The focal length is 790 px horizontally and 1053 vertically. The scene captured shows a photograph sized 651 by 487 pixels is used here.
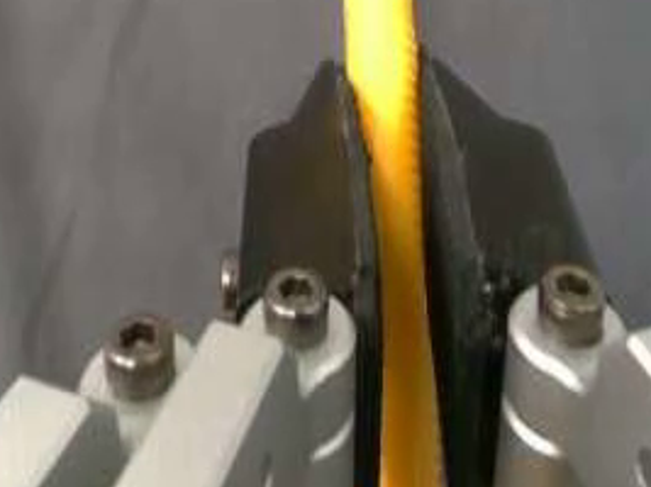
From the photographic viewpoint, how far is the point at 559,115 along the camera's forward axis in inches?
8.94

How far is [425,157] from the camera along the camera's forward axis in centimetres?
12.3

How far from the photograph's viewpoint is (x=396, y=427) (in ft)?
0.40

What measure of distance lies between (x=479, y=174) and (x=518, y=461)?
0.099 feet

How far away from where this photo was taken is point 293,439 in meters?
0.09

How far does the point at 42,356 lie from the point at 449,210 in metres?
0.14

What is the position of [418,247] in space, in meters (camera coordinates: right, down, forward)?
(0.014, 0.000, 0.125)

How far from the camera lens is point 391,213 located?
0.413ft

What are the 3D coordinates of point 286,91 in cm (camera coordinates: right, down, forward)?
(-1.2, -3.3, 22.7)

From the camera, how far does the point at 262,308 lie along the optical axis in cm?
9.3

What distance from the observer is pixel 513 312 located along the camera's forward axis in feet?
0.31

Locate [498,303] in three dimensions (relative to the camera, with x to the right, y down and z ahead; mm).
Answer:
(21, 5, 97)

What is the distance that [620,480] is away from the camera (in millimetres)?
83

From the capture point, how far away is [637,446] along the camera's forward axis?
0.262 ft

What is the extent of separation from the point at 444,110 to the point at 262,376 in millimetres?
53
